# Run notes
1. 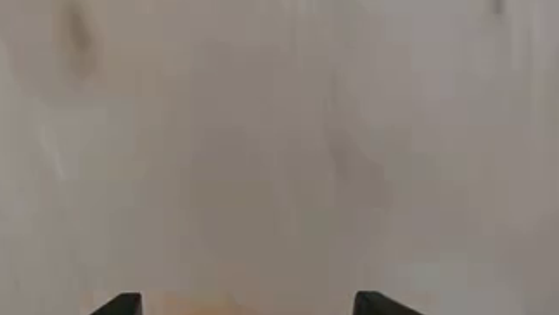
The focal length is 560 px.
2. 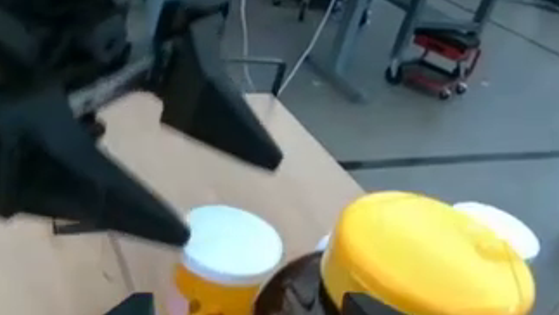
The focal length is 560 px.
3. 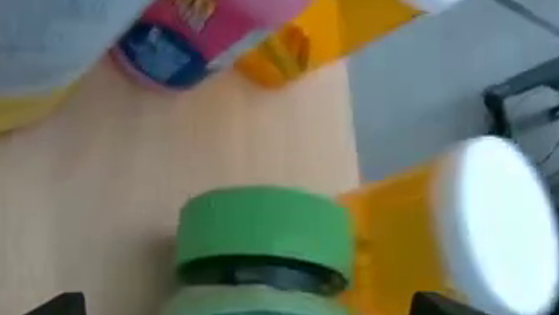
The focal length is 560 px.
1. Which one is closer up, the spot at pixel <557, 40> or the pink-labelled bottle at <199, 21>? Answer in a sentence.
The pink-labelled bottle at <199, 21> is closer.
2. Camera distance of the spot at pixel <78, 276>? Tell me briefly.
5.0 in.
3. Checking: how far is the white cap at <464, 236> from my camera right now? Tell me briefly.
Roughly 4.8 in.
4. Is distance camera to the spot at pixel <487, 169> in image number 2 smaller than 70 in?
No.
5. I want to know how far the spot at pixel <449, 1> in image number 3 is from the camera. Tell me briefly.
Roughly 5.9 in.
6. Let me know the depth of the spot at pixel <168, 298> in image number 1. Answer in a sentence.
It's 7.4 in away.
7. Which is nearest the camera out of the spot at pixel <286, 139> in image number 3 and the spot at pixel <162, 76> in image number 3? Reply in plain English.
The spot at pixel <162, 76> in image number 3, by the look of it.
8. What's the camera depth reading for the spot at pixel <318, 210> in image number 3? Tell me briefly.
About 5.1 in.
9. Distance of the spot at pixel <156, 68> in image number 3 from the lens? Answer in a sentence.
I'd estimate 6.1 in.
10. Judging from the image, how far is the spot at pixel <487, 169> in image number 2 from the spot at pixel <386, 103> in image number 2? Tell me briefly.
Close to 27.4 in.
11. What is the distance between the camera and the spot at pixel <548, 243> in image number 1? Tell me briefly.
7.4 in.
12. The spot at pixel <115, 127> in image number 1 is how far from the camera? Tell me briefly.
About 7.1 in.
